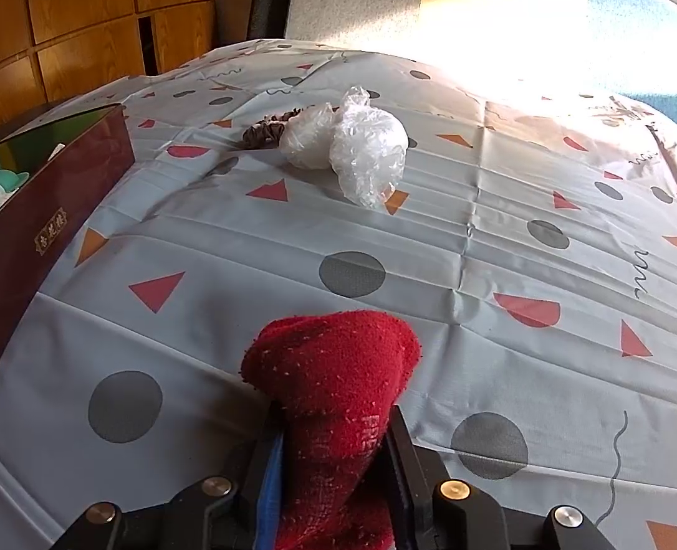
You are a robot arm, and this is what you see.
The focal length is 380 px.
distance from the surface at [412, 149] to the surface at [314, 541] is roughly 28.2 centimetres
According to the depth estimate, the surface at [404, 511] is 6.7 centimetres from the camera.
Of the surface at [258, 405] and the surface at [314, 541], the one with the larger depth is the surface at [258, 405].
